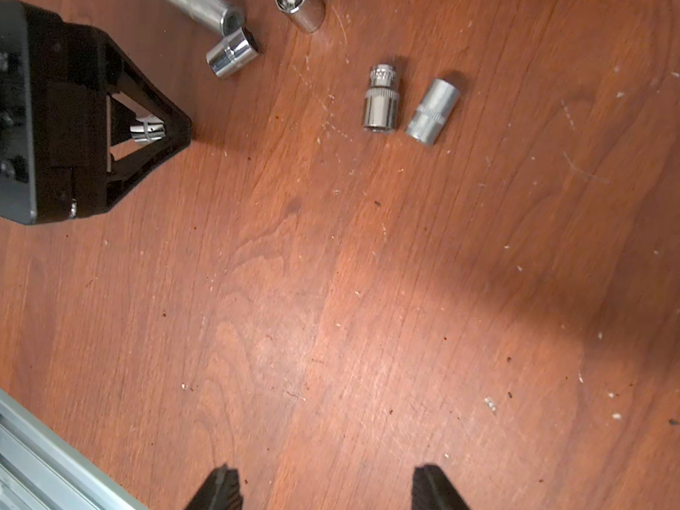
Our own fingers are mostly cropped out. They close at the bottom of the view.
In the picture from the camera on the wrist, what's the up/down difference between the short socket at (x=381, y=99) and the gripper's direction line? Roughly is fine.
7 centimetres up.

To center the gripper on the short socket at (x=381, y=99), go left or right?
Right.

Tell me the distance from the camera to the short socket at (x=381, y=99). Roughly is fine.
18 centimetres.

